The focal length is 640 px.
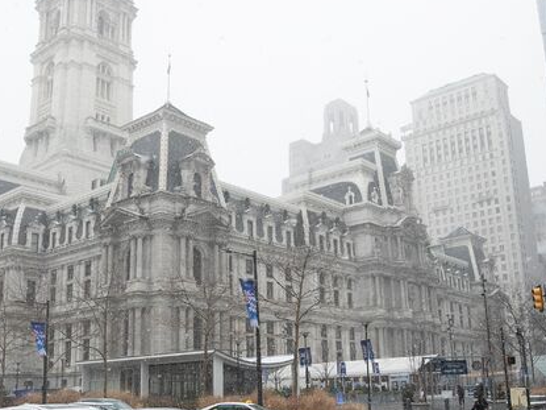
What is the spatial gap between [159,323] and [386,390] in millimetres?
19783

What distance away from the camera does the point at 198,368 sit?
123 ft

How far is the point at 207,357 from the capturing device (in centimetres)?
3712

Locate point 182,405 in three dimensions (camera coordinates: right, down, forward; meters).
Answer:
(-5.15, 11.48, 35.92)

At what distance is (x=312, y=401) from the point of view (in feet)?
104

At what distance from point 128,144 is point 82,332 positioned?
19.1m

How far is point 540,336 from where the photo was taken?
73724 mm

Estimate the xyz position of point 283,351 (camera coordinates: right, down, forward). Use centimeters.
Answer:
(114, 1562, 6705)

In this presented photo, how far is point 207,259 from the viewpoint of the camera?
59.4 meters

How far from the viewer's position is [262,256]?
224ft

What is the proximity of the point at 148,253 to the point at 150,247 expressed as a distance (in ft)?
2.08

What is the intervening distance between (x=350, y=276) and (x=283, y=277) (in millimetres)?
10236

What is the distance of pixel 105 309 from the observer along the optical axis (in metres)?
51.4

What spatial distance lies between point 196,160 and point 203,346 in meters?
17.5

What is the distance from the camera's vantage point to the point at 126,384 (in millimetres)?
44679

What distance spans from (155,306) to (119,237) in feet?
26.8

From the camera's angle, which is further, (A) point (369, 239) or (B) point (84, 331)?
(A) point (369, 239)

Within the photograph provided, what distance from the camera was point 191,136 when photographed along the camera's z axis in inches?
2493

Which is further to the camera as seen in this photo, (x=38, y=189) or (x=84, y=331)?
(x=38, y=189)

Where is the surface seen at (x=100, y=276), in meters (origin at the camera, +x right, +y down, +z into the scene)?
(-16.21, 6.89, 60.29)
